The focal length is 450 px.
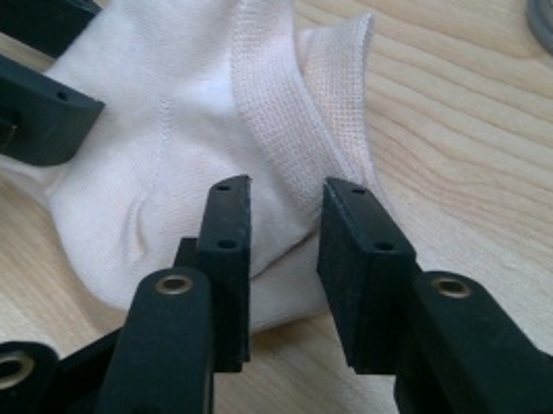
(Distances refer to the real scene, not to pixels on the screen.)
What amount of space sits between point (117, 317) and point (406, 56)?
127mm

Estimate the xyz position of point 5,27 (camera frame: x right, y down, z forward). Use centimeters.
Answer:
(-8.4, -5.6, 13.3)

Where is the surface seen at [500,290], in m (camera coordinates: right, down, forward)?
(0.056, 0.021, 0.117)

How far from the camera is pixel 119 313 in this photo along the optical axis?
0.345ft

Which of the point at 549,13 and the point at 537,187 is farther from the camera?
the point at 549,13

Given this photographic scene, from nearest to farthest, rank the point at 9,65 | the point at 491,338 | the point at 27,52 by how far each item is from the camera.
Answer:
the point at 491,338 < the point at 9,65 < the point at 27,52

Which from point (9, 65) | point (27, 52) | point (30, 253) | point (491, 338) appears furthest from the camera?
point (27, 52)

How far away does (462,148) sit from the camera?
0.458ft

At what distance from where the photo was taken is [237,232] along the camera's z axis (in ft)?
0.24

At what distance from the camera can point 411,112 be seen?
0.15 m

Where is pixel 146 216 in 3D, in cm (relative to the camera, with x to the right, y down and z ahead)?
(-2.9, 0.2, 9.7)

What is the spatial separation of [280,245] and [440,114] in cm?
8.0

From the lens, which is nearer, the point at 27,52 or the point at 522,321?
the point at 522,321

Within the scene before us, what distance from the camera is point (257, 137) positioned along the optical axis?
10.0 cm

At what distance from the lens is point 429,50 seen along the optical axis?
0.529 ft

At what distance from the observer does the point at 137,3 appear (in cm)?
10.5

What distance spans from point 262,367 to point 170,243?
0.04 meters

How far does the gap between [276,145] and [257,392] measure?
0.06 m

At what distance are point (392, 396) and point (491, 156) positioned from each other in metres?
0.08

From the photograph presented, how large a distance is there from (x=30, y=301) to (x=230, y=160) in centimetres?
6.4

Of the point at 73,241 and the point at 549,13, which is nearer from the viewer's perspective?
the point at 73,241

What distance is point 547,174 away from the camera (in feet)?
0.44

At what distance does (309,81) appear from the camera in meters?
0.10
